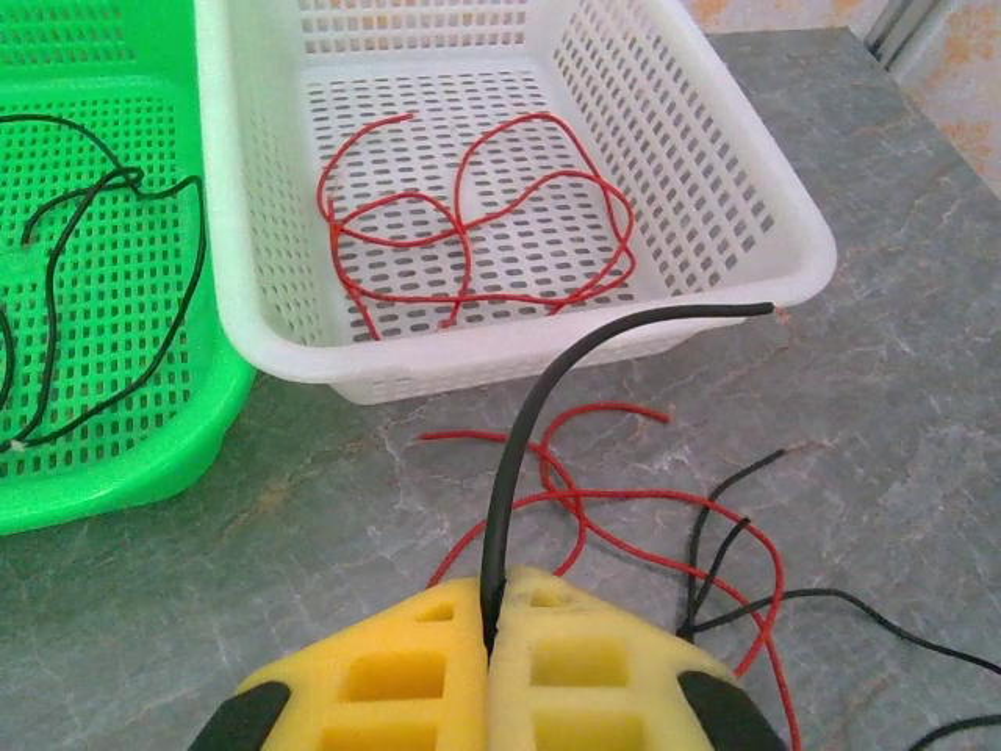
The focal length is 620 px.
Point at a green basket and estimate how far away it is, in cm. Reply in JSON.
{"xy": [102, 63], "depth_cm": 40.4}
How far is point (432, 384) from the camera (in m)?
0.300
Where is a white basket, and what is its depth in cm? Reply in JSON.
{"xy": [297, 74], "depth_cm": 43.1}
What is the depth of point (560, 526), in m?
0.305
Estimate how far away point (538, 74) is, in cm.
47.1
